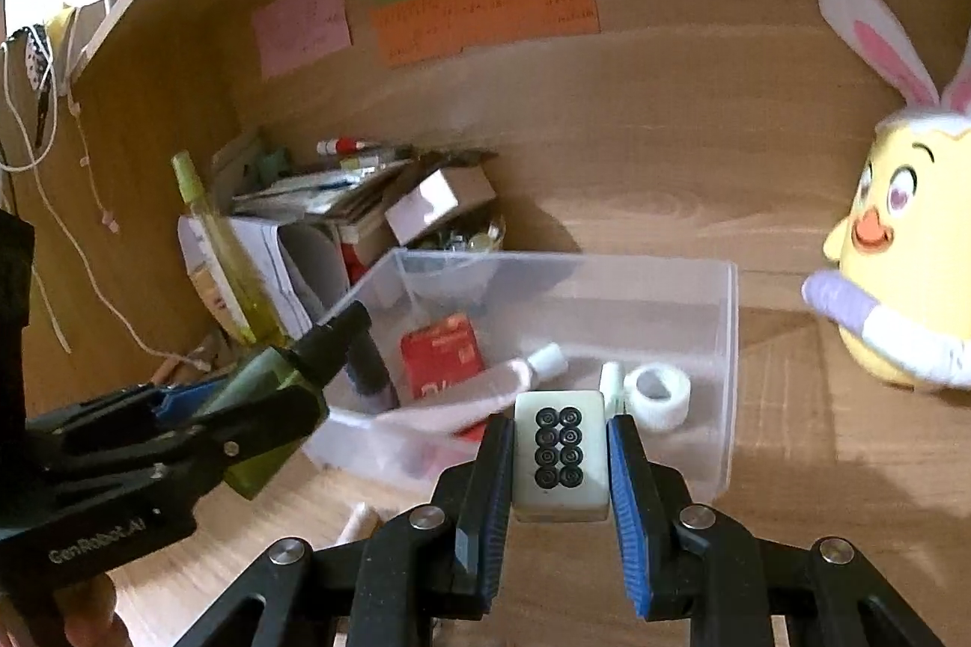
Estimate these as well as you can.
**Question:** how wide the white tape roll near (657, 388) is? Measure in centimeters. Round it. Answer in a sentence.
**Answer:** To grasp the white tape roll near (657, 388), the gripper must open about 4 cm.

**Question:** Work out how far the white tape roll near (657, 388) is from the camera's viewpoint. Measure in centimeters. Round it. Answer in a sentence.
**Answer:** From where the picture was taken, the white tape roll near (657, 388) is about 27 cm away.

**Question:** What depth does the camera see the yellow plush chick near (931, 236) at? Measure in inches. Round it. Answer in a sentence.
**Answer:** The yellow plush chick near (931, 236) appears at a camera distance of 7 in.

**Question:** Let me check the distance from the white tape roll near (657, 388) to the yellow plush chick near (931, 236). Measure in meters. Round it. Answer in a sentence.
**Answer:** The real-world distance between the white tape roll near (657, 388) and the yellow plush chick near (931, 236) is approximately 0.19 m.

